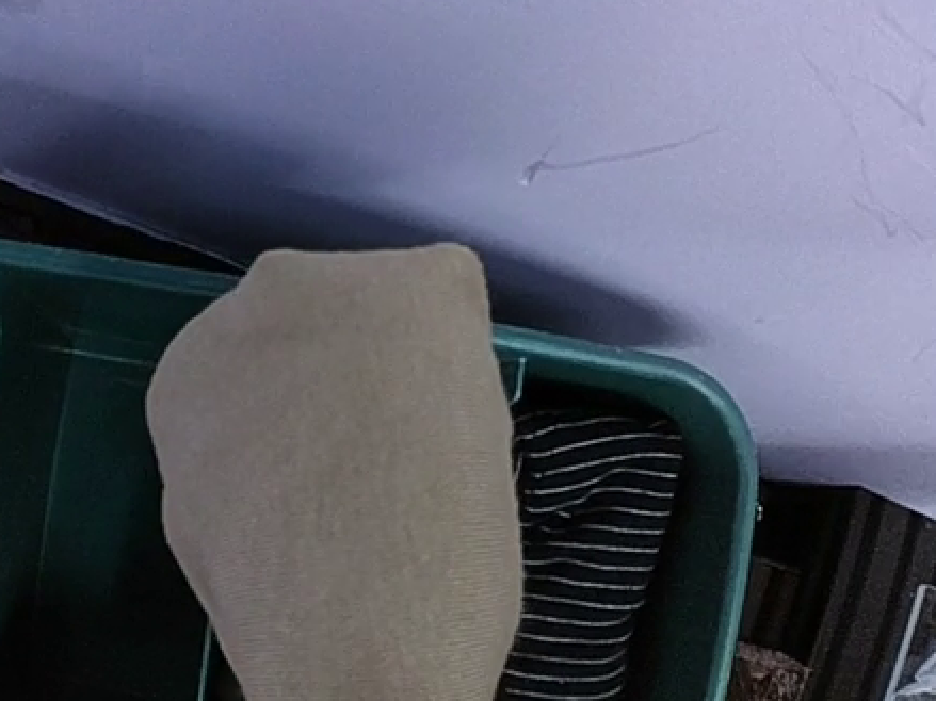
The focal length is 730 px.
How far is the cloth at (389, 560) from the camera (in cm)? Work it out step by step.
Physical span ~ 3.7 cm
Opposite edges: (188, 576), (520, 551)
Apparent span = sqrt((520 - 188)**2 + (576 - 551)**2) = 333 px
Distance = focal length * physical span / apparent span = 730 * 3.7 / 333 = 8.1 cm
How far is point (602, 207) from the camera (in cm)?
14.1
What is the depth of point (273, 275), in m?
0.089
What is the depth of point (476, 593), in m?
0.071
